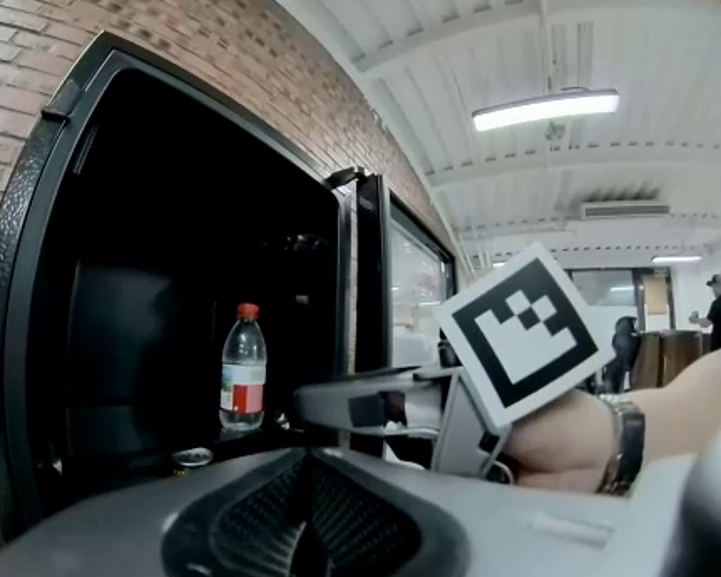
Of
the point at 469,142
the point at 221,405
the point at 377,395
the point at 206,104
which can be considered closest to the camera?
the point at 377,395

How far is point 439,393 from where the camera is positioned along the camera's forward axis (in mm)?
129

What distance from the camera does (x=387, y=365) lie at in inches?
12.10

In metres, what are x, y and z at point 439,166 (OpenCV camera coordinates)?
(0.964, -1.454, 2.995)

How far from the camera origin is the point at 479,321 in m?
0.12

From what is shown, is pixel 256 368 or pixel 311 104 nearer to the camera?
pixel 256 368

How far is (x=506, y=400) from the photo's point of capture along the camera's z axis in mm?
103

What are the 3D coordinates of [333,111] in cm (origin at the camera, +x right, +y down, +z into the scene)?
(-9.8, -91.8, 120.5)

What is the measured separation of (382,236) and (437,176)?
3171 millimetres

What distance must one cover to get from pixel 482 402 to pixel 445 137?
120.79 inches

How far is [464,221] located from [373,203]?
4.20 metres

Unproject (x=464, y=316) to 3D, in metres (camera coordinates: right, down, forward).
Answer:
(0.050, 0.013, 0.123)

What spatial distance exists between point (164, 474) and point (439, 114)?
296.4cm

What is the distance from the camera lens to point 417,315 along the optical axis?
474 millimetres

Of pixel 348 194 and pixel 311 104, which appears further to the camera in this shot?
pixel 311 104

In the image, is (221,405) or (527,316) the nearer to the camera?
(527,316)

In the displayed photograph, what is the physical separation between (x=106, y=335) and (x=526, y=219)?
4.97 metres

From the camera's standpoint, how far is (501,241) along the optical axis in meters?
4.55

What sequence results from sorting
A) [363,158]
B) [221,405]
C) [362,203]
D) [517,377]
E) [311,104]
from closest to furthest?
[517,377], [221,405], [362,203], [311,104], [363,158]

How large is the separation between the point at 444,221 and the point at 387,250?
339.8 centimetres

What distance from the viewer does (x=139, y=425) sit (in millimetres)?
302

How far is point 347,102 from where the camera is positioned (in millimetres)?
1355

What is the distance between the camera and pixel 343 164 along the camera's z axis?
1212 mm
